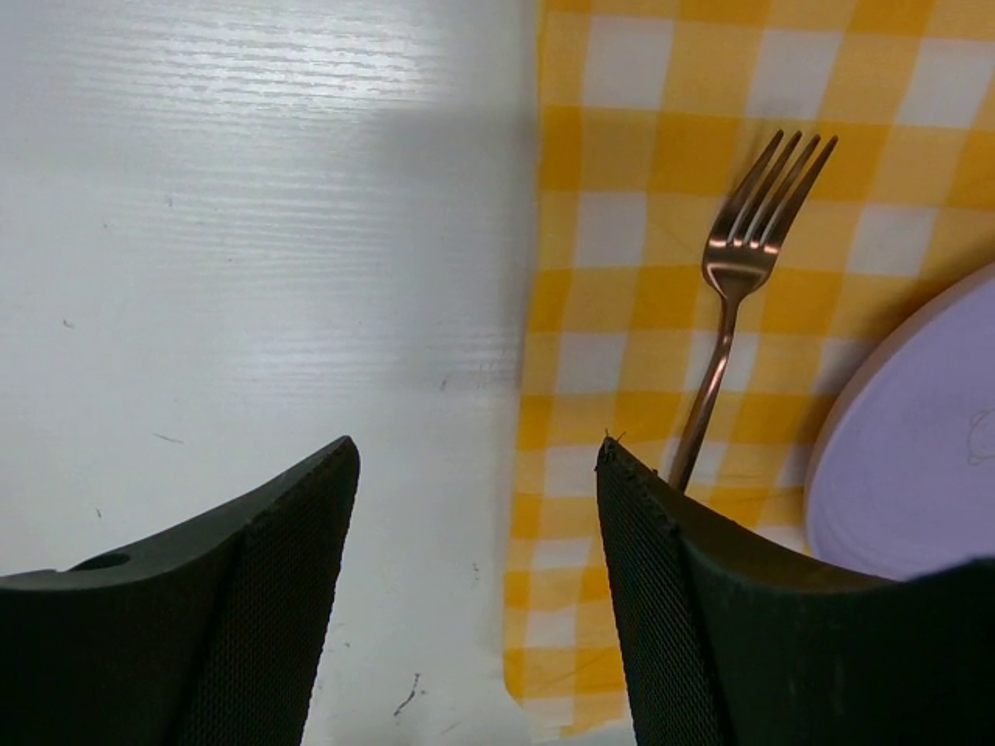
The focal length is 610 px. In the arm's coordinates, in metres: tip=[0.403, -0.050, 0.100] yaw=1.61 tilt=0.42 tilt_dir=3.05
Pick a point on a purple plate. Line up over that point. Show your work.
Purple plate: pixel (899, 485)
Where the gripper would land: (468, 317)
Error right in the picture ~ 0.188 m
Error up in the picture ~ -0.079 m
Picture right, in the arm's axes = (cos(yaw), sin(yaw)) = (cos(1.61), sin(1.61)) = (-0.039, 0.999)
Picture up, in the arm's axes = (-sin(yaw), cos(yaw)) = (-0.999, -0.039)
Move = error right * picture right + error up * picture up = 0.188 * (-0.039, 0.999) + (-0.079) * (-0.999, -0.039) = (0.072, 0.191) m
Target = tip + move = (0.403, -0.050) + (0.072, 0.191) = (0.475, 0.141) m
Distance to move = sqrt(0.072**2 + 0.191**2) = 0.204 m
Already lined up (within 0.02 m)? 0.204 >= 0.02, so no
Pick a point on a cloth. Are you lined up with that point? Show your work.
Cloth: pixel (664, 94)
Where the gripper would land: (468, 317)
Error right in the picture ~ 0.062 m
Error up in the picture ~ 0.077 m
Picture right, in the arm's axes = (cos(yaw), sin(yaw)) = (cos(1.61), sin(1.61)) = (-0.039, 0.999)
Picture up, in the arm's axes = (-sin(yaw), cos(yaw)) = (-0.999, -0.039)
Move = error right * picture right + error up * picture up = 0.062 * (-0.039, 0.999) + 0.077 * (-0.999, -0.039) = (-0.079, 0.059) m
Target = tip + move = (0.403, -0.050) + (-0.079, 0.059) = (0.324, 0.009) m
Distance to move = sqrt((-0.079)**2 + 0.059**2) = 0.099 m
Lined up (within 0.02 m)? 0.099 >= 0.02, so no
